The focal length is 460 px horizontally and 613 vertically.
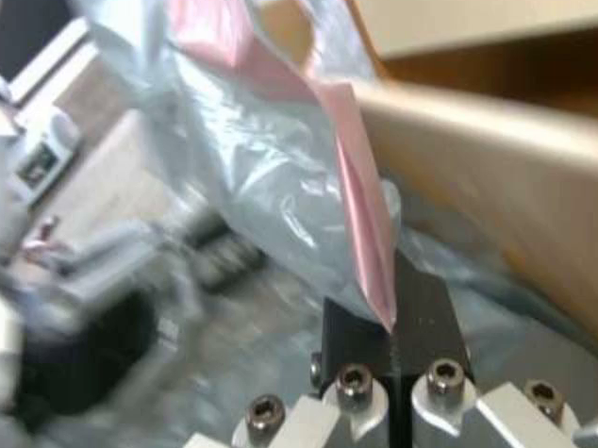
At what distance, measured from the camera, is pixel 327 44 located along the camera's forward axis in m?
0.691

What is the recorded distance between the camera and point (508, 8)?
0.383m

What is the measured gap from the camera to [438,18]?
436 millimetres

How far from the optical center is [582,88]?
0.594 meters

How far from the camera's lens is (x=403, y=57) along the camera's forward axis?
0.522 meters

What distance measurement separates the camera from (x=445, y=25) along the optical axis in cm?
43.5
